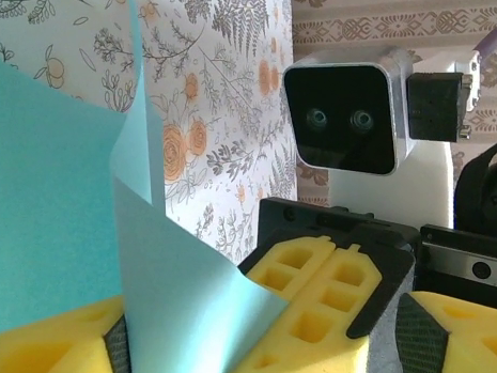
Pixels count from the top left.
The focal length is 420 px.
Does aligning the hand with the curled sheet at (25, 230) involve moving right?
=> no
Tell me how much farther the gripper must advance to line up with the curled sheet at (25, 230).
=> 6.1 centimetres
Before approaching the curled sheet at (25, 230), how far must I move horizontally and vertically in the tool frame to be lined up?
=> left: 9.6 centimetres and down: 2.2 centimetres
